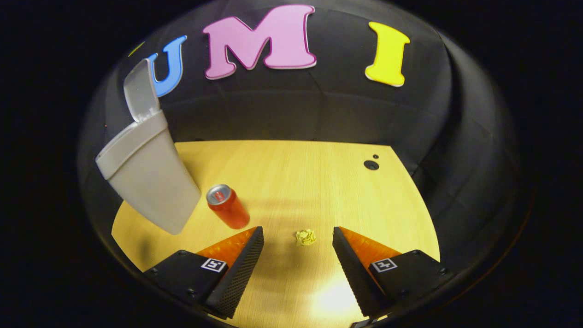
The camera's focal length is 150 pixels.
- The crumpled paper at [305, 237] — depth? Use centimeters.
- 27 centimeters
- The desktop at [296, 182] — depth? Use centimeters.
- 44 centimeters
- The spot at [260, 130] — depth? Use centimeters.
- 57 centimeters
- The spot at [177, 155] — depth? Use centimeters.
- 28 centimeters
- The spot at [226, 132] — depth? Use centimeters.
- 59 centimeters
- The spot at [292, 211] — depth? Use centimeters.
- 35 centimeters
